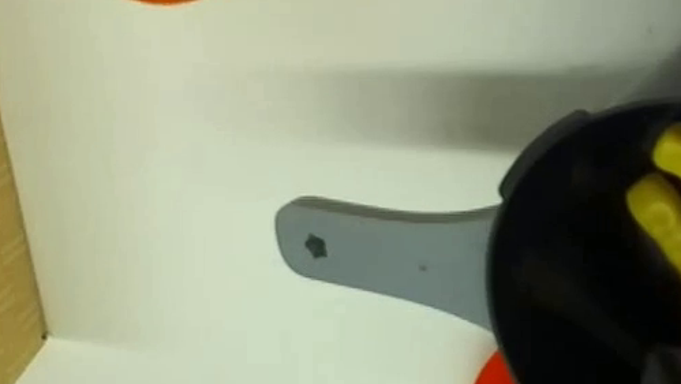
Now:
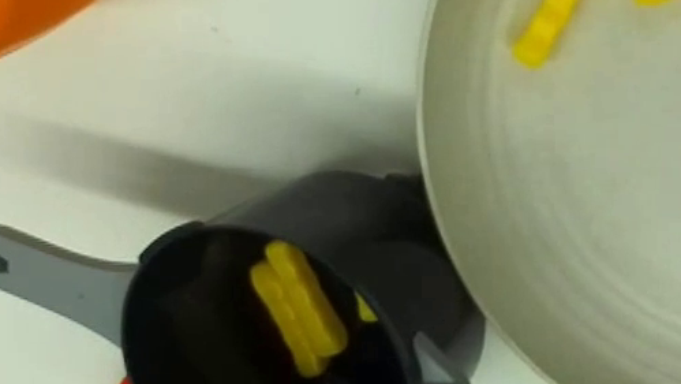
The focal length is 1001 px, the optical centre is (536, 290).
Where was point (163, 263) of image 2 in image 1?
[532, 188]
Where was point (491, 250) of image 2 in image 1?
out of view
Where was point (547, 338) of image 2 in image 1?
out of view
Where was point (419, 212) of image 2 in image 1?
out of view
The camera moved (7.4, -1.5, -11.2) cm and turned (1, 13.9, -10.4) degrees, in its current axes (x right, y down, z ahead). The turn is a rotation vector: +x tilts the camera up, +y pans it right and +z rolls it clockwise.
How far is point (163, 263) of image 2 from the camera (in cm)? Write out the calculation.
Same point in image 1: (532, 188)
Lens distortion: small
Without the rotation = (532, 188) rotated by (-1, -13.9, 10.4) degrees = (303, 181)
Parallax in x = 303 - 163 = 140 px
Pixels from centre = 303 - 536 = -233 px
Depth = (focal length * move right - pixels from centre * move ahead) / parallax = (1001 * 7.4 - (-233) * (-11.2)) / 140 = (7407.4 - 2609.6) / 140 = 4797.8 / 140 = 34.3 cm
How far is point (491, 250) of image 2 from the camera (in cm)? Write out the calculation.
Same point in image 1: out of view, so can't triangulate
Estimated depth: about 37.1 cm
